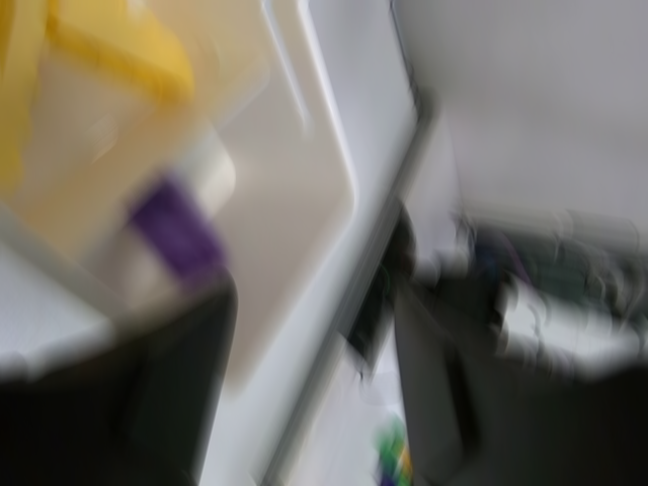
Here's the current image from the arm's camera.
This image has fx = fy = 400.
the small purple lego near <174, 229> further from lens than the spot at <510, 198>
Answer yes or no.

no

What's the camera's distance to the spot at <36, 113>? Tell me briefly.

About 0.168 meters.

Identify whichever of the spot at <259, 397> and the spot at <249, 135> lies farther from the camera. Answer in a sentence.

It would be the spot at <259, 397>.

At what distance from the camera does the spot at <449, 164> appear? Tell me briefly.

Close to 0.675 meters.

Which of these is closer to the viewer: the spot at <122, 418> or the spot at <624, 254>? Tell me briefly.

Should be the spot at <122, 418>.

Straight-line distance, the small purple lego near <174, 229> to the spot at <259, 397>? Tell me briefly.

Straight line: 0.204 meters.

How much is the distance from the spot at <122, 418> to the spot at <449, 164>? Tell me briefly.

Just about 0.675 meters.

